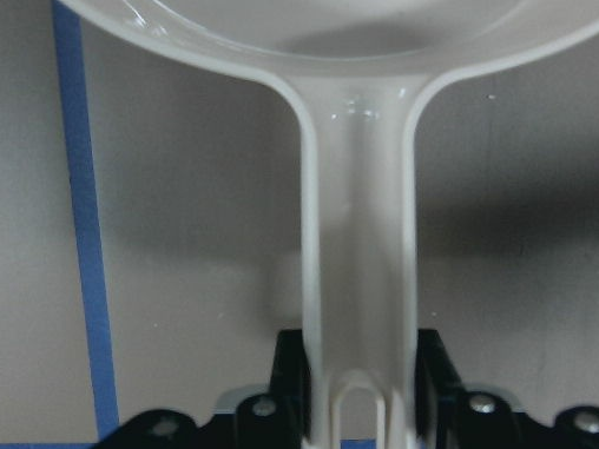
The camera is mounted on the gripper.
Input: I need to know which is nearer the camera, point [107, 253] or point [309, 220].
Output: point [309, 220]
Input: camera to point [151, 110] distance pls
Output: 21.4 cm
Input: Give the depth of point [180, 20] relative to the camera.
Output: 20.4 cm
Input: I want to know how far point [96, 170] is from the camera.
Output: 21.9 cm
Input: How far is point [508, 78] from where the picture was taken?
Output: 20.9 cm
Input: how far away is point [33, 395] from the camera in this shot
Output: 24.2 cm
